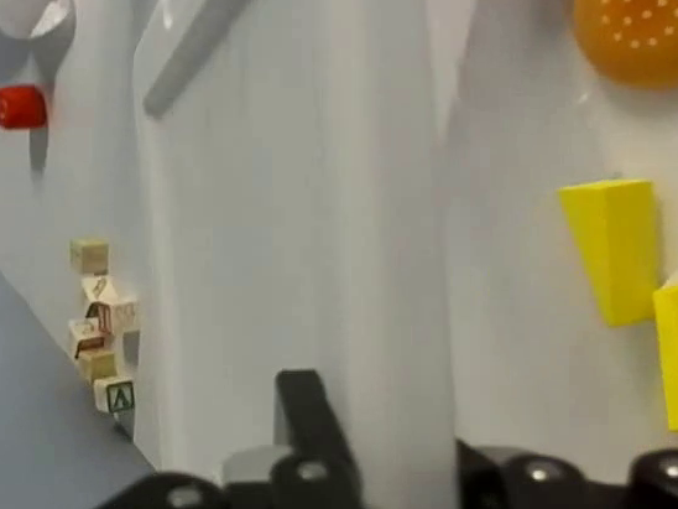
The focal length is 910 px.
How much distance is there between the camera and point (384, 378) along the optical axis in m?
0.141

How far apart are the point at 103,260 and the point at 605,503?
824 mm

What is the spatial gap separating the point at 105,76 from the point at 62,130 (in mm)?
125

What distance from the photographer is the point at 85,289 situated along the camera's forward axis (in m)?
0.913

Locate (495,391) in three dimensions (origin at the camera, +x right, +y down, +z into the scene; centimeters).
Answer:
(8.3, 7.6, 51.5)

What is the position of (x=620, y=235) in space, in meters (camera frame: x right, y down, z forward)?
(0.116, -0.007, 0.413)

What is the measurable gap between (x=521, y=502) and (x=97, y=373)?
0.839 metres

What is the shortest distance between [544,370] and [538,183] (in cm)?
9.6

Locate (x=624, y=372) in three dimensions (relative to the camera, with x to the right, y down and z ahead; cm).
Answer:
(13.0, 5.6, 45.0)

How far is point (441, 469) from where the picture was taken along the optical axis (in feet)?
0.444

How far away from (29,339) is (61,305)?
0.258ft

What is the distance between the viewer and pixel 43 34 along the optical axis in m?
0.947

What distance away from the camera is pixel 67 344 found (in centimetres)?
102.9

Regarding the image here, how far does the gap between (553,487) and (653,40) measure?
29.9 cm

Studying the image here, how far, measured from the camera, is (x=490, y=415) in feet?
1.705

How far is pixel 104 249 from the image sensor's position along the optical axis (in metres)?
0.894

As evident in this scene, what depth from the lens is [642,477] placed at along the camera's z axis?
12.8cm

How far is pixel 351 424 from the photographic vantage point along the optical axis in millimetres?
143
